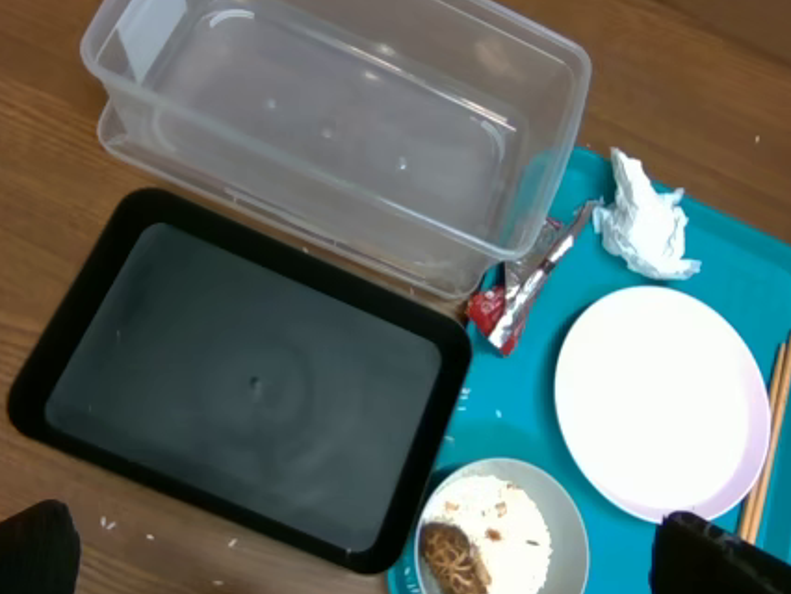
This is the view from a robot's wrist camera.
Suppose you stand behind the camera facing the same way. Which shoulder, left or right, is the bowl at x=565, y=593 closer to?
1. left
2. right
2. right
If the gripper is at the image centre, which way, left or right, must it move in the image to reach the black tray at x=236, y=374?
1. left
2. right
1. left
